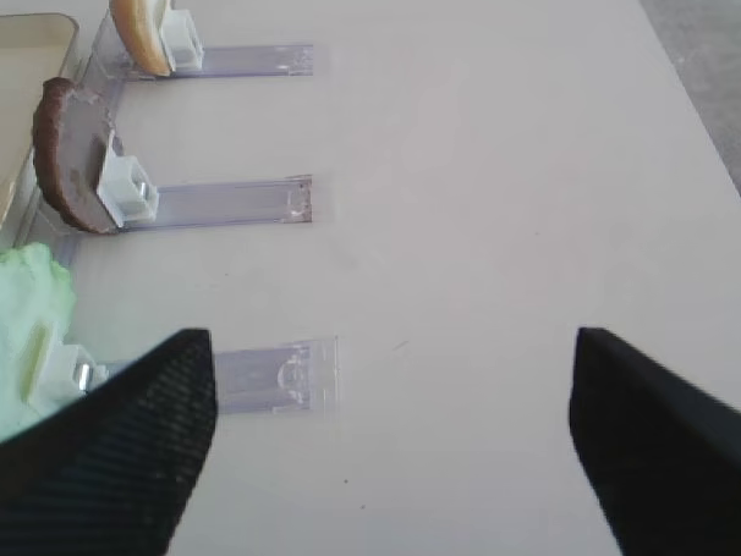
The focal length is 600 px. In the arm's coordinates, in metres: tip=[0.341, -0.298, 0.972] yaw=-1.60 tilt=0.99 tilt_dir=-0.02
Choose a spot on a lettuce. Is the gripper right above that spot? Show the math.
Lettuce: at (31, 324)
Spot straight below the gripper: (396, 537)
Offset right in the image ~ -0.173 m
Offset up in the image ~ 0.084 m
Image right, in the arm's axes = (cos(yaw), sin(yaw)) = (cos(-1.60), sin(-1.60)) = (-0.029, -1.000)
Image up, in the arm's axes = (-sin(yaw), cos(yaw)) = (1.000, -0.029)
Move = offset right * image right + offset up * image up = -0.173 * (-0.029, -1.000) + 0.084 * (1.000, -0.029) = (0.089, 0.171) m
Goal = tip + move = (0.341, -0.298) + (0.089, 0.171) = (0.430, -0.127) m
Length of the move = sqrt(0.089**2 + 0.171**2) = 0.193 m
Lined up (within 0.02 m)? 0.193 >= 0.02, so no
